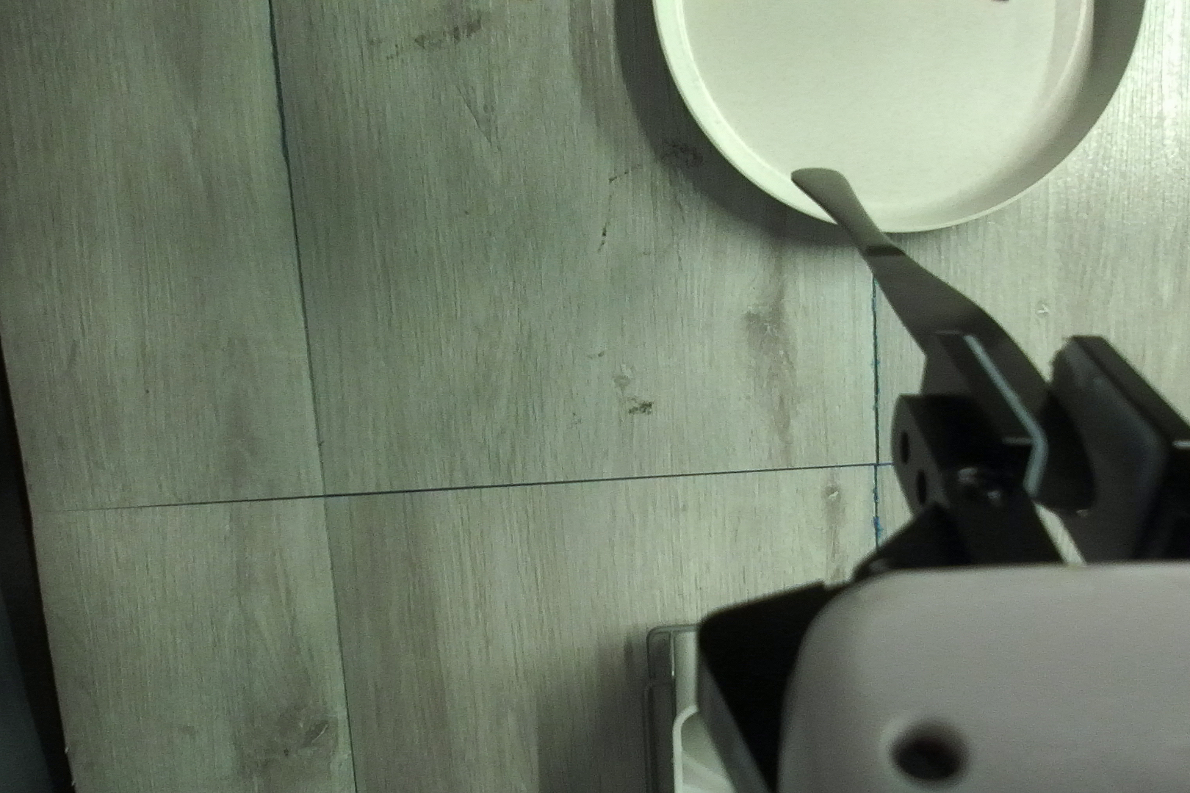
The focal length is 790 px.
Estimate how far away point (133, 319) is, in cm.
41.9
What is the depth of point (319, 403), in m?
0.43
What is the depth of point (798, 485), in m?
0.45
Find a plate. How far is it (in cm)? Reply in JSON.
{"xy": [937, 98], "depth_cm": 42.2}
